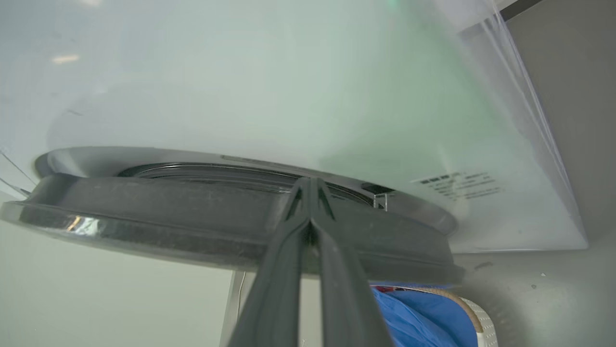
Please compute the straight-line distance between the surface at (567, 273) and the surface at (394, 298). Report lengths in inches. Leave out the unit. 12.6
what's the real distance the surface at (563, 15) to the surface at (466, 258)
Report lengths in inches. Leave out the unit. 24.4
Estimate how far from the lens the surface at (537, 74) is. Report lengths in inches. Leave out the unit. 21.0
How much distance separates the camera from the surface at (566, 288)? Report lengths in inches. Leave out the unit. 15.9
